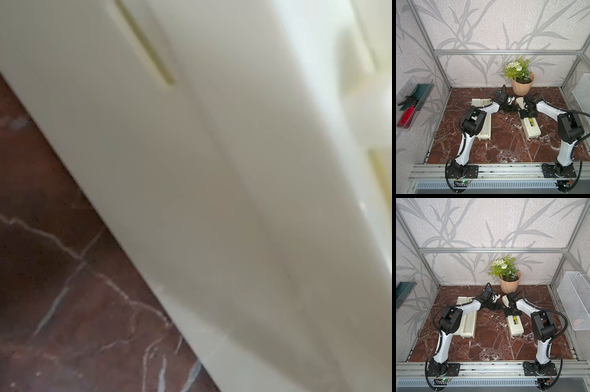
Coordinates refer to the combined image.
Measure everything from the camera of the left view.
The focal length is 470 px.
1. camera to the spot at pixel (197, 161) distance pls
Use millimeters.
87 millimetres.
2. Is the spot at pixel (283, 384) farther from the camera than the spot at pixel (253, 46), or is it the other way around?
The spot at pixel (283, 384).
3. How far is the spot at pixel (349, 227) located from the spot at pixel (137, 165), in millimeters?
48 millimetres.
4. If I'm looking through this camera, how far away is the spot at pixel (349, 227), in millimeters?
71 millimetres.
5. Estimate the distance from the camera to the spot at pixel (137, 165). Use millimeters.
102 millimetres.
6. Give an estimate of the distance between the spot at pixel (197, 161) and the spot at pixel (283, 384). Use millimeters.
62 millimetres.
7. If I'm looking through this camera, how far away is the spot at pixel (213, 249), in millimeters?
101 millimetres.
